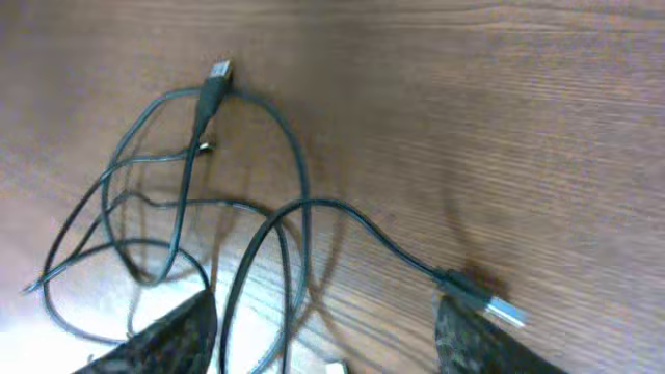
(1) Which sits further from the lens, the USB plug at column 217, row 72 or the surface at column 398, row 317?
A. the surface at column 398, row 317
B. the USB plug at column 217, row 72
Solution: B
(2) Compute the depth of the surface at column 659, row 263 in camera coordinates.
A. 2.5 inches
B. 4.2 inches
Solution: B
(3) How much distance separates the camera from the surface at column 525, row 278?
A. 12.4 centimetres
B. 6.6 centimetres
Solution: A
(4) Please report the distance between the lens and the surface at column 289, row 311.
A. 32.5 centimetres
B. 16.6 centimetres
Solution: B
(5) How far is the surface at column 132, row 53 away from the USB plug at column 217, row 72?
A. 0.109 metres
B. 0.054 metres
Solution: A
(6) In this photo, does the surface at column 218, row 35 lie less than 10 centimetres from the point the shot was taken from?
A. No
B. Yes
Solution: A
